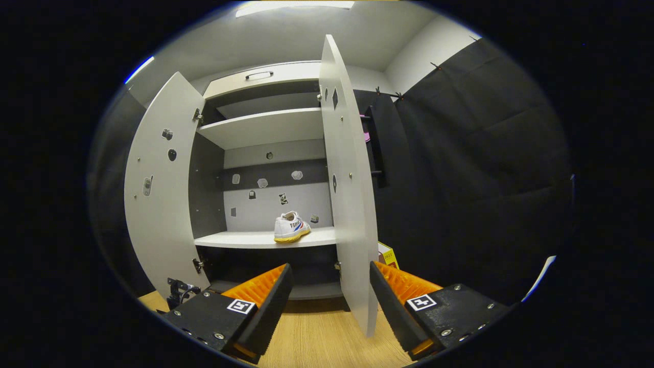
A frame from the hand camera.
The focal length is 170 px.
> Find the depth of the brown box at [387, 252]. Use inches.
Approximately 18.7 in.
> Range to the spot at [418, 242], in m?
Estimated at 0.855 m.
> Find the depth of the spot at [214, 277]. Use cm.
43.0 cm or so.
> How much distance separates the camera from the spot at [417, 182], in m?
Approximately 0.941 m.
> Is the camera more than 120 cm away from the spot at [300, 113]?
No.
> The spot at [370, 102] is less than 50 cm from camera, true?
No.
